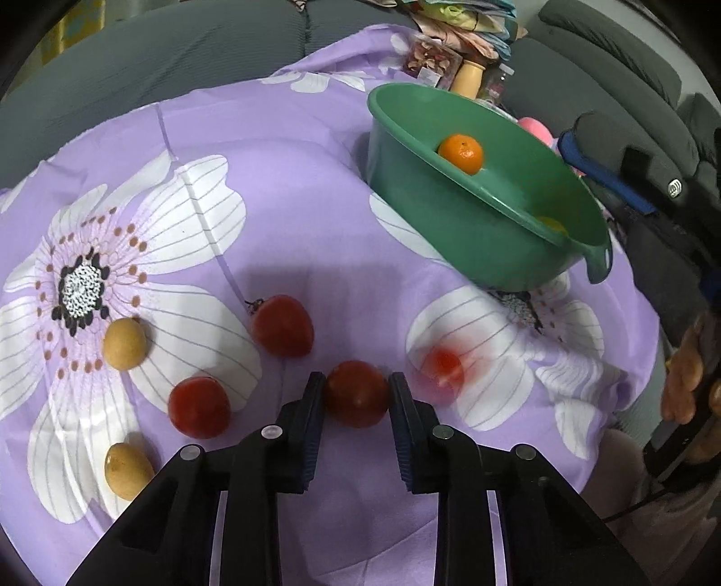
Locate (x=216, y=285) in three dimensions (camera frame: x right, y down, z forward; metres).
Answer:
(-0.078, -0.013, 0.138)

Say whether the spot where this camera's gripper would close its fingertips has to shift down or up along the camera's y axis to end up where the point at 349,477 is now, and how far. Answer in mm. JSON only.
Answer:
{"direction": "down", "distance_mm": 40}

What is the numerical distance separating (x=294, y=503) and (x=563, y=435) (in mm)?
134

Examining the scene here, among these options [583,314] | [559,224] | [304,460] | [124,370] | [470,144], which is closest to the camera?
[304,460]

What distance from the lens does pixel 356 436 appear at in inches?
4.64

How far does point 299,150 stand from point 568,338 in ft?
0.818

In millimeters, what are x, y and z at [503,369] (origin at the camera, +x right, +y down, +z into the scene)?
(70, 29, 120)

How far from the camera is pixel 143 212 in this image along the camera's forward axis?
4.95 inches

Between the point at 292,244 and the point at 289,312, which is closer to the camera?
the point at 289,312

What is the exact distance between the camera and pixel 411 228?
148 mm

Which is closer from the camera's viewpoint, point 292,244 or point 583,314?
point 292,244

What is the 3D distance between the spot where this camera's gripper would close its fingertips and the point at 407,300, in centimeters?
4.6

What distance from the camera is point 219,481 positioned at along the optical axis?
6.2 cm

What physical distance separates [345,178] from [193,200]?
0.097 meters

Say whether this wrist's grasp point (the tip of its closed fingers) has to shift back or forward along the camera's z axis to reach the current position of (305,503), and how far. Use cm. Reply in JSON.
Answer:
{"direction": "back", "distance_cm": 3.3}

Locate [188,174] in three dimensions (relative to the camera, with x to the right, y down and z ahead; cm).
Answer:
(-11.0, -8.7, 13.9)

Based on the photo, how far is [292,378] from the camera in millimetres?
127

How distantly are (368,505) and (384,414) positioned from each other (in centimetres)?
4.3

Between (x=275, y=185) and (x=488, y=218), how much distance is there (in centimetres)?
12.4

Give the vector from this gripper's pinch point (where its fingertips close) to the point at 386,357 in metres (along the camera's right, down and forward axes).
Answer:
(0.014, -0.011, 0.005)

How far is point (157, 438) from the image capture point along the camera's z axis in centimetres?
9.7

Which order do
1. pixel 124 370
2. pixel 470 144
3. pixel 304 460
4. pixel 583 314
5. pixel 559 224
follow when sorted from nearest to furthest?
pixel 304 460, pixel 124 370, pixel 559 224, pixel 583 314, pixel 470 144

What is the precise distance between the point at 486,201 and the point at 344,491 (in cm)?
14.2

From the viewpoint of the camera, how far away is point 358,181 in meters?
0.161

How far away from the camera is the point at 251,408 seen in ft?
0.385

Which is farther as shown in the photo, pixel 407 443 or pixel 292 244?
pixel 292 244

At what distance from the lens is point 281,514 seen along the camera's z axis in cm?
9.2
